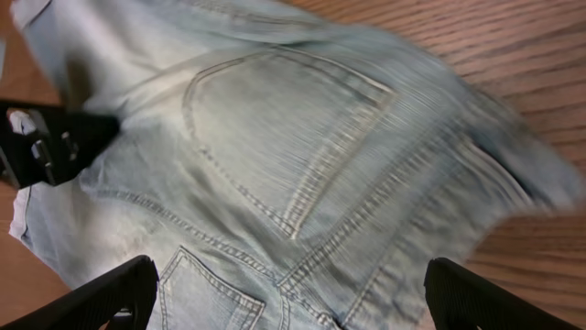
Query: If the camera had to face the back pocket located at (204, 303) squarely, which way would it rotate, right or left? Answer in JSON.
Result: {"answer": "left"}
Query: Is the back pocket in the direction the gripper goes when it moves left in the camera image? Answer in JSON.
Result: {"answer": "yes"}
